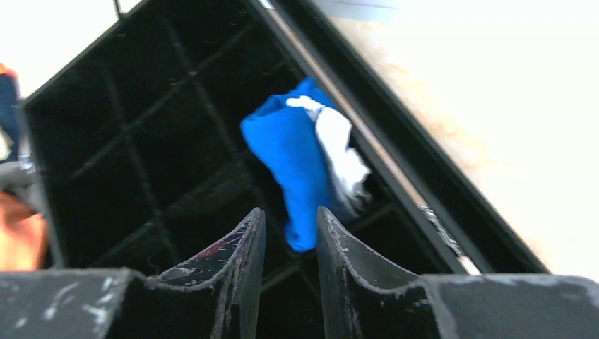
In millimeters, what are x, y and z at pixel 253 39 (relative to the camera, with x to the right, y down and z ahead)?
(-38, -109, 253)

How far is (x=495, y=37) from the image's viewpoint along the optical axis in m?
0.245

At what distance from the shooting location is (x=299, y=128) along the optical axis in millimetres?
180

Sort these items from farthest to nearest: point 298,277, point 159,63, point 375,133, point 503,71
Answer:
point 159,63, point 503,71, point 298,277, point 375,133

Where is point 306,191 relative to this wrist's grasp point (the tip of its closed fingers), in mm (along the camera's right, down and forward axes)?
(8, -9, 39)

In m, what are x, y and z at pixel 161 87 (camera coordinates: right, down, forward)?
(-0.146, -0.088, 0.321)

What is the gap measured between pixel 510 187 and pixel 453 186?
10.4cm

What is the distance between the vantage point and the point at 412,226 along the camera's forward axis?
0.548ft

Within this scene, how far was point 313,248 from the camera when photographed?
0.642ft

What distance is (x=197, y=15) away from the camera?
0.292 meters

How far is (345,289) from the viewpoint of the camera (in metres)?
0.064

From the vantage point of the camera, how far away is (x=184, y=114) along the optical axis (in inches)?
10.92

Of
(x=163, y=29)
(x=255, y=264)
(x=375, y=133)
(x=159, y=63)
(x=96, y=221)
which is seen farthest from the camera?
(x=159, y=63)

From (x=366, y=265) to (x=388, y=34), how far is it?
25.0 cm

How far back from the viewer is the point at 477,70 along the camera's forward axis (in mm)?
242

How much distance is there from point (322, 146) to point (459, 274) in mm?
101

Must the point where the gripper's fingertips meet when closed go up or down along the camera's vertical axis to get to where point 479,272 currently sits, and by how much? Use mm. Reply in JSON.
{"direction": "down", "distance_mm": 28}

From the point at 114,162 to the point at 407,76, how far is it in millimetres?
266

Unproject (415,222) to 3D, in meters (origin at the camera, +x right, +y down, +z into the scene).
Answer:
(0.062, 0.027, 0.163)

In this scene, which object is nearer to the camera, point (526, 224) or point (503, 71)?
point (526, 224)

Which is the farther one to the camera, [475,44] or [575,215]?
[475,44]

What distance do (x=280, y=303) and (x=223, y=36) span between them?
0.871 feet

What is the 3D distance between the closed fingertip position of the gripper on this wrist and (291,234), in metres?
0.056

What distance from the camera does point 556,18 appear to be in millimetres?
235

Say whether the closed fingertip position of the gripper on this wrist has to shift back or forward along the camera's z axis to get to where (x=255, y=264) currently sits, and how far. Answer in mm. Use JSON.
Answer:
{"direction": "back", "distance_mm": 50}

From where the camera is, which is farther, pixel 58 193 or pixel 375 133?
pixel 58 193

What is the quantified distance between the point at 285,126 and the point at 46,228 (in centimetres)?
21.2
